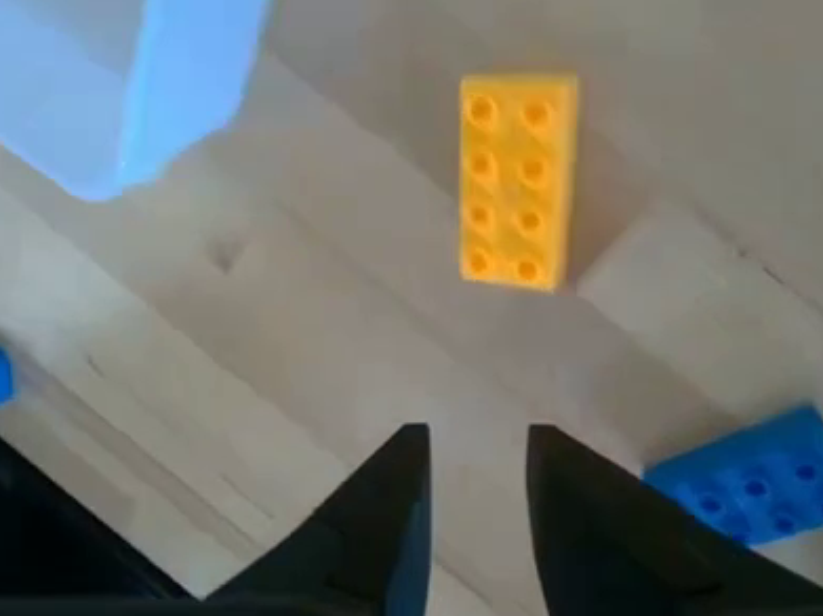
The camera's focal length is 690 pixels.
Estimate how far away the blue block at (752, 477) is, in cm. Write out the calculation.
Actual span ≈ 3.9 cm
Edge pixels: (734, 432), (777, 539)
Span in the image = √((777 − 734)² + (539 − 432)²) = 115 px
Distance = focal length × actual span ÷ span in the image = 690 × 3.9 ÷ 115 = 23.4 cm
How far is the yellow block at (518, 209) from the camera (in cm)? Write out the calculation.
Actual span ≈ 6.5 cm
Edge pixels: (518, 74), (518, 286)
Span in the image = 286 − 74 = 212 px
Distance = focal length × actual span ÷ span in the image = 690 × 6.5 ÷ 212 = 21.2 cm
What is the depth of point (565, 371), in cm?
26.1
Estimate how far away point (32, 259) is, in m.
0.35
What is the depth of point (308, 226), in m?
0.27
